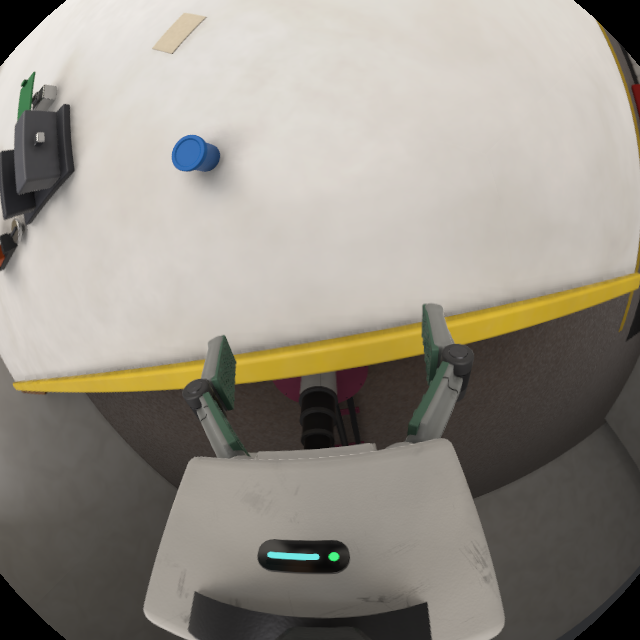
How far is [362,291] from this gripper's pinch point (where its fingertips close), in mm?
226

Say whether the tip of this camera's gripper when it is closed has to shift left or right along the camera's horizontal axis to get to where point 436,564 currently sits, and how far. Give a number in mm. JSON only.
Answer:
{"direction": "right", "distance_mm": 20}

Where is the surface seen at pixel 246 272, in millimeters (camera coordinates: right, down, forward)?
(-110, -71, 354)

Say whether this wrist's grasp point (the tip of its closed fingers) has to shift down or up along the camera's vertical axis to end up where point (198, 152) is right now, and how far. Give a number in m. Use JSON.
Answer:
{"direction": "up", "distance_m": 0.211}

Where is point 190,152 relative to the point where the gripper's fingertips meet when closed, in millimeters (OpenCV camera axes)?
(-158, -213, 62)

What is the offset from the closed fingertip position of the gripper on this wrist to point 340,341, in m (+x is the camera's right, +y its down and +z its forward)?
(0.030, 0.023, 0.228)

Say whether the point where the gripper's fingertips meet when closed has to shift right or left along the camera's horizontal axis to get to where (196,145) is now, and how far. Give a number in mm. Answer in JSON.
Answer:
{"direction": "left", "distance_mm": 150}

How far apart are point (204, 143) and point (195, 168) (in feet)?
0.109

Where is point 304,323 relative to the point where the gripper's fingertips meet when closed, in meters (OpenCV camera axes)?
(-0.027, -0.005, 0.236)

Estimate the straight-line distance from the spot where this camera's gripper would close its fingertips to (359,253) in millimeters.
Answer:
218

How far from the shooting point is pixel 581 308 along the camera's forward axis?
1.111 ft

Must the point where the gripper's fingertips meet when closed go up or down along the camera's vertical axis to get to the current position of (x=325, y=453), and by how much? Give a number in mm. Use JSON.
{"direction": "down", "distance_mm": 26}

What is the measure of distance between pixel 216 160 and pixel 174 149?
0.211 feet

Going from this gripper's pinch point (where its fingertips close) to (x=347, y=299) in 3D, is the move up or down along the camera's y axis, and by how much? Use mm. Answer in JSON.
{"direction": "up", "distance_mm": 42}

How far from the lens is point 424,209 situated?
1.005 feet

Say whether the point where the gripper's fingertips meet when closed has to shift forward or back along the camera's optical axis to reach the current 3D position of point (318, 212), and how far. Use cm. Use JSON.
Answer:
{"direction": "forward", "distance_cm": 15.6}

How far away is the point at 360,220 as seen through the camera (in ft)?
1.043

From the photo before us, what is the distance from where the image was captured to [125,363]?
44.9cm

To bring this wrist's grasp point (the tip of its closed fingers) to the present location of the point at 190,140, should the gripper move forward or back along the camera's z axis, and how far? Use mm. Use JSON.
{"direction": "forward", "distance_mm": 54}
